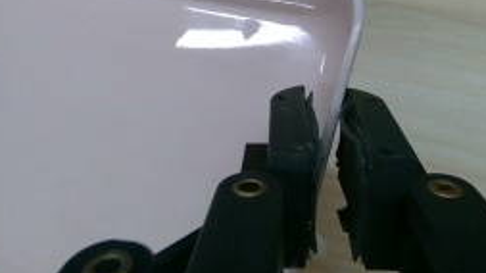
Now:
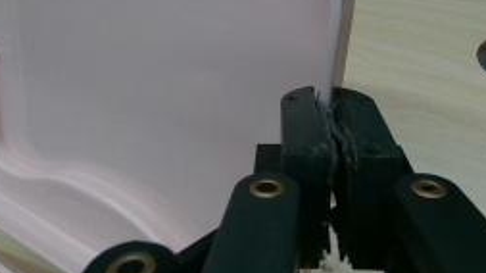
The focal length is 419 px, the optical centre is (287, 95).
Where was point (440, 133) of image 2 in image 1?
[425, 38]
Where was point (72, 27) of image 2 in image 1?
out of view
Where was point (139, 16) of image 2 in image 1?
out of view
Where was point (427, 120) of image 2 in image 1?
[405, 20]
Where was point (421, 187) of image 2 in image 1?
on the gripper
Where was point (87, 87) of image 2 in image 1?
out of view
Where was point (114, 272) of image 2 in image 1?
on the gripper
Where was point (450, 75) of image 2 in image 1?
out of view
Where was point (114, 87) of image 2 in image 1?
out of view
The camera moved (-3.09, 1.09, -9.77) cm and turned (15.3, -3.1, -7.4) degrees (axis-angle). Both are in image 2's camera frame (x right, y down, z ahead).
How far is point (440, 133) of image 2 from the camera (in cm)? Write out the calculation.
Match in image 1: (425, 38)
Lens distortion: small
Corrected for the turn = (425, 38) rotated by (-15.3, 3.1, 7.4) degrees = (451, 171)
Disparity in y = 171 - 133 = 38 px
Pixels from centre = 171 - 95 = 76 px
Depth = (focal length × move down - pixels from centre × move ahead) / disparity = (419 × 1.09 - 76 × (-9.77)) / 38 = (456.71 - (-742.52)) / 38 = 1199.23 / 38 = 31.6 cm
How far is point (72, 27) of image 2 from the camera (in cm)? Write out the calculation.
Match in image 1: out of view, so can't triangulate
Estimated depth ≈ 19.2 cm
